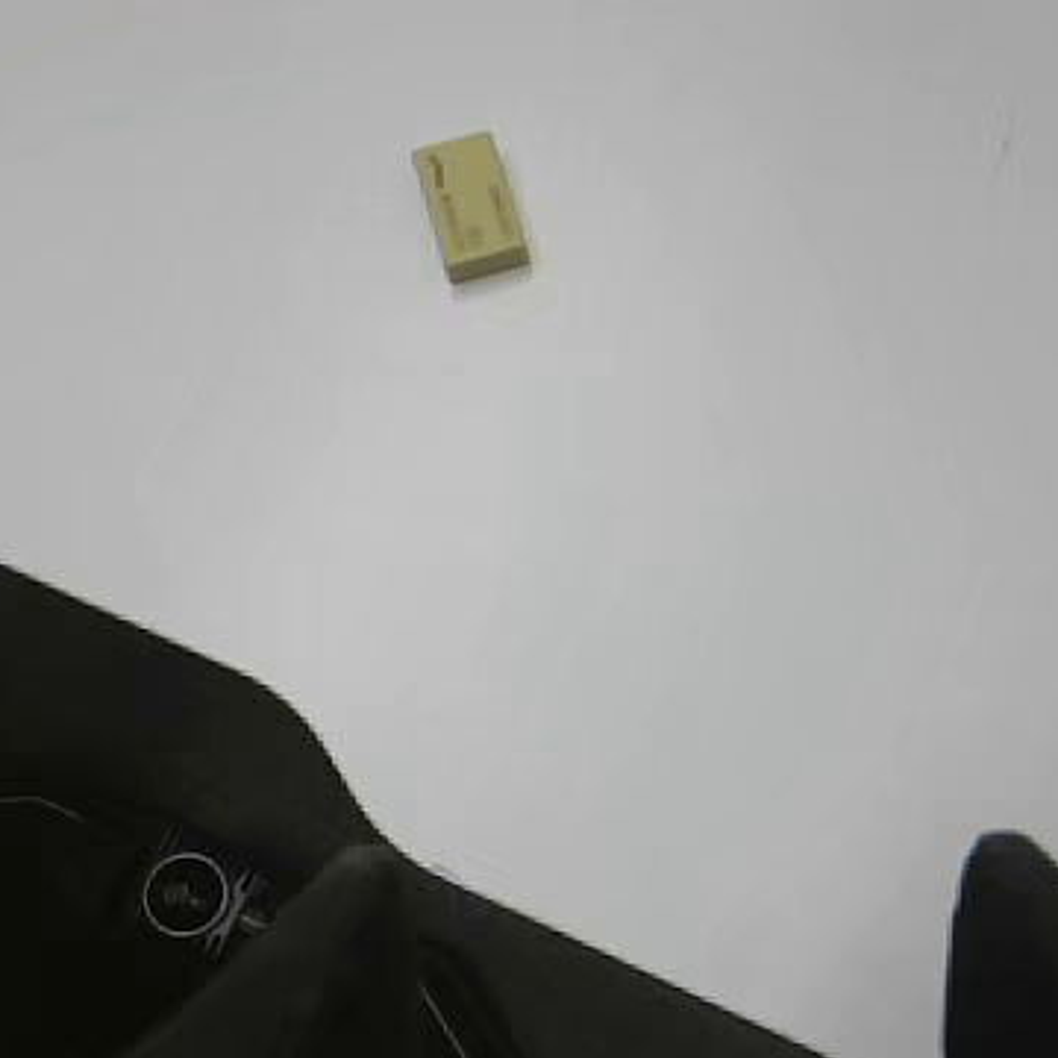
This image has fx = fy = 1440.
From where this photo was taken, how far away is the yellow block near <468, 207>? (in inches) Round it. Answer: Around 14 inches.
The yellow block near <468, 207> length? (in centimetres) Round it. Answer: close to 3 centimetres
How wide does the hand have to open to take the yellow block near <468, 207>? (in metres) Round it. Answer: My estimate is 0.02 metres.
